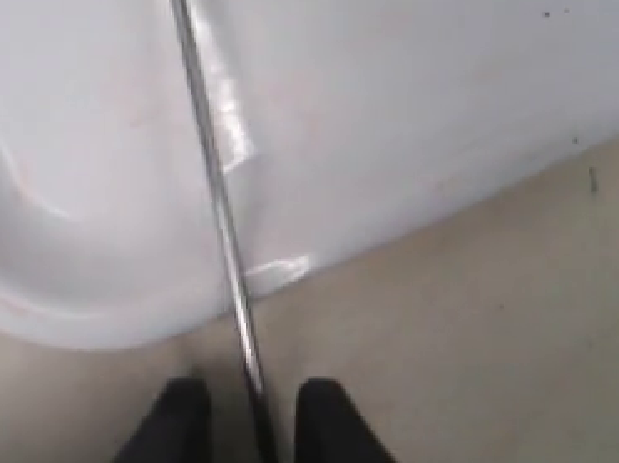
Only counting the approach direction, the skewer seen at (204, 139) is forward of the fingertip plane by 2.3 cm.
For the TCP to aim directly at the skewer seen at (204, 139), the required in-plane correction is 0.8 cm to the left and 3.8 cm up.
